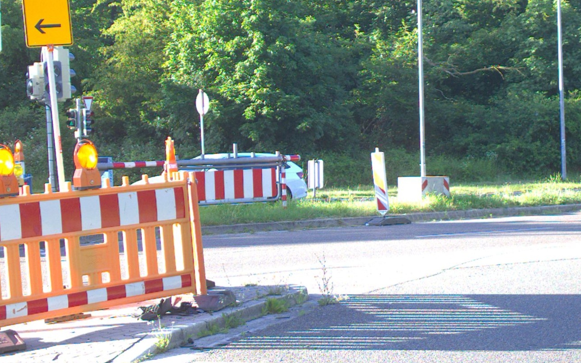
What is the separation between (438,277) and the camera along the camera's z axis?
1662 centimetres

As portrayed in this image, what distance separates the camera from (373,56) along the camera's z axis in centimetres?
6856

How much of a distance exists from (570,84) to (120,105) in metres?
18.1

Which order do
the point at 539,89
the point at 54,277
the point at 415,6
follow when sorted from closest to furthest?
the point at 54,277 → the point at 539,89 → the point at 415,6

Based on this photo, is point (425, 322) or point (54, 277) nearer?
point (425, 322)

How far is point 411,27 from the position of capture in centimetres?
6704

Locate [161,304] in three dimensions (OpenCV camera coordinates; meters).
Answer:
(-1.13, 1.07, 13.58)

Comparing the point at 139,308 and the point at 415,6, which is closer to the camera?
the point at 139,308

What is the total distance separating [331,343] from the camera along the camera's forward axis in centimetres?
1131

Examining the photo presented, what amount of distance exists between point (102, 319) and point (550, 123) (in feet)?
159

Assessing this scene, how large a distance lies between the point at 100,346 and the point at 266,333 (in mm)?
1584

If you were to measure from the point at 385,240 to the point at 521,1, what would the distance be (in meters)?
43.3

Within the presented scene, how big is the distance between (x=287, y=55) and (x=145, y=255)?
34.7m

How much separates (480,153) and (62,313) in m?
49.2

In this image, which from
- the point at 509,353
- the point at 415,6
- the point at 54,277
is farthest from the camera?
the point at 415,6

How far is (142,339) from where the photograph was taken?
1099 centimetres

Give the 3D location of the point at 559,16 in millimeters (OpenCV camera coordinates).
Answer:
(10922, -6651, 62565)

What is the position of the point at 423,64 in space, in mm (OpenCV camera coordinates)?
(5179, -4523, 60159)

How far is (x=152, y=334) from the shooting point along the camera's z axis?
36.7 feet

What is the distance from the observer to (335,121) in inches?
2216

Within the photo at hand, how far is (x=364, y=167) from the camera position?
5655cm

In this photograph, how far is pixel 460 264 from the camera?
1812 centimetres
